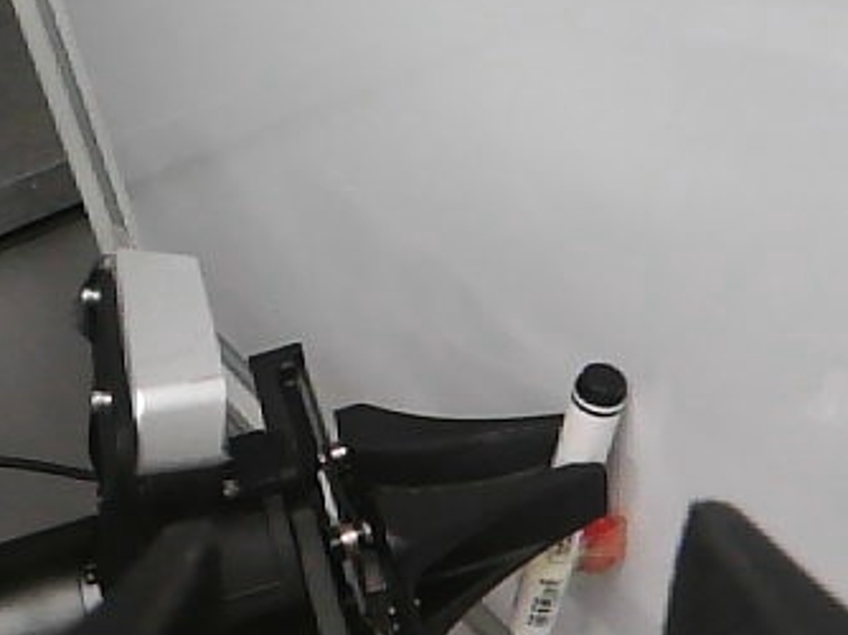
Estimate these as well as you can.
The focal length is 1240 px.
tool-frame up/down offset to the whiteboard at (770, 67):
Up by 0.7 in
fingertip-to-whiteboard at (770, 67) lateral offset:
Right by 2.7 in
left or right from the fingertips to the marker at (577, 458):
Right
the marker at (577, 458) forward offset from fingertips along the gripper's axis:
8.4 in
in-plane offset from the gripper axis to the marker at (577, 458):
Right by 1.5 in and down by 4.1 in
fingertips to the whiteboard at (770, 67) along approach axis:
6.3 in
